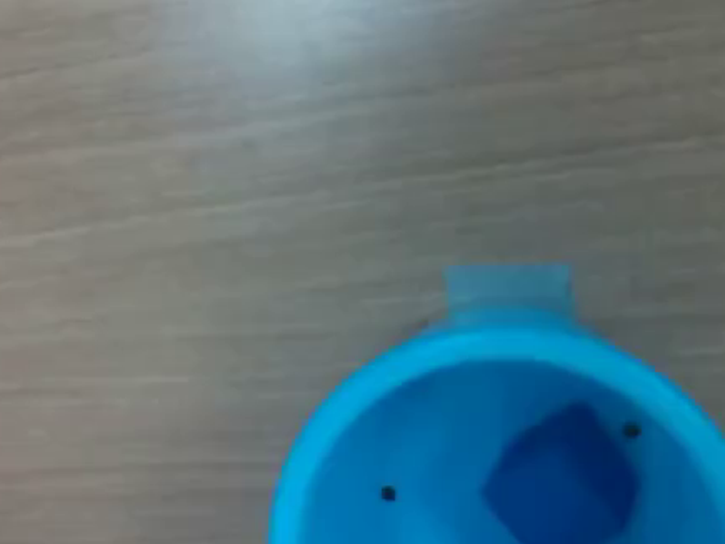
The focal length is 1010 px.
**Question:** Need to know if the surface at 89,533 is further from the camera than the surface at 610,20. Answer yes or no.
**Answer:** yes

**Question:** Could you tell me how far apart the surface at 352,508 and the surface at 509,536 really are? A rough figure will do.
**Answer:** 5 centimetres

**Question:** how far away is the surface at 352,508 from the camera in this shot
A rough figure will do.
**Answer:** 26 centimetres

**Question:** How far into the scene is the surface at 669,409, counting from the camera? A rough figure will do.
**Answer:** 20 centimetres

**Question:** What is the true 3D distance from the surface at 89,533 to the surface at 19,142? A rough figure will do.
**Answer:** 11 centimetres

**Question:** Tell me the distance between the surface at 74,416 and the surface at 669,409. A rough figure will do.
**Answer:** 17 centimetres

